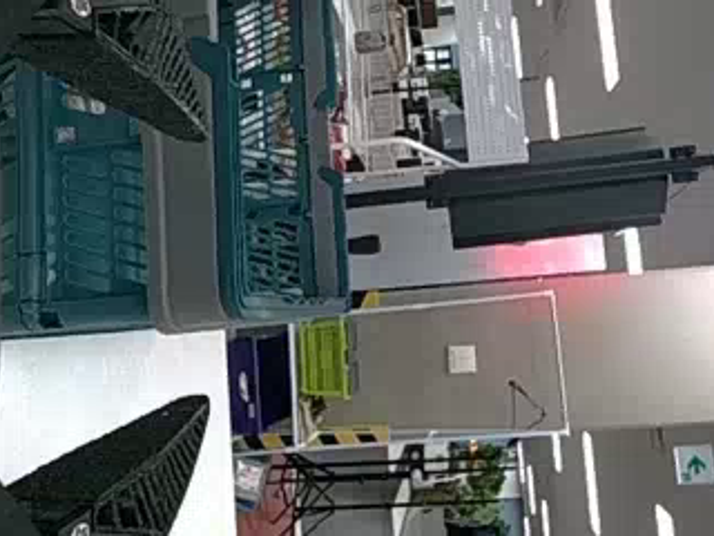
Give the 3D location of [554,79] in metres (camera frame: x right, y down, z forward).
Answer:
(2.539, -2.426, 5.970)

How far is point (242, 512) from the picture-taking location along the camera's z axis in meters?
2.514

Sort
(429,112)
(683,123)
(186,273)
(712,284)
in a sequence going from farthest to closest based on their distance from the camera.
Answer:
(429,112) > (683,123) > (712,284) > (186,273)

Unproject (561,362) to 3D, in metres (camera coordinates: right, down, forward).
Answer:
(0.878, 0.408, 2.002)

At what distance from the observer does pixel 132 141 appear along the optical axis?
333 millimetres

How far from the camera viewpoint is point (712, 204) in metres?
2.659

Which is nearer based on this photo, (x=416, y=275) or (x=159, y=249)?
(x=159, y=249)

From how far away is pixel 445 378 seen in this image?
2.240 metres

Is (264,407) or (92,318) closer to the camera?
(92,318)

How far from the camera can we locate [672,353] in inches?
79.79

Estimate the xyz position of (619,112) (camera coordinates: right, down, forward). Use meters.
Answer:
(2.309, -1.368, 4.034)

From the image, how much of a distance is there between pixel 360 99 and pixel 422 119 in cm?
791.5

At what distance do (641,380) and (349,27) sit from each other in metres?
1.882

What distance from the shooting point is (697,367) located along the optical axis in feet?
6.552

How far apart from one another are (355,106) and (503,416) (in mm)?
1498

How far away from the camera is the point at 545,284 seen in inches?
86.08

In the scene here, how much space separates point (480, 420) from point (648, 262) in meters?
2.335

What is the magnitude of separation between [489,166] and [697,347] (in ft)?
4.423

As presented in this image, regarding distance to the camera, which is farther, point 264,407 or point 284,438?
point 284,438

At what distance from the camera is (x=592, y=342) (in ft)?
6.929

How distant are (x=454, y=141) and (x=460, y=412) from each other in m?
7.527

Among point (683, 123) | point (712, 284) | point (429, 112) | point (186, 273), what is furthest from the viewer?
point (429, 112)

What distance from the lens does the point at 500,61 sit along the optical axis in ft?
5.144
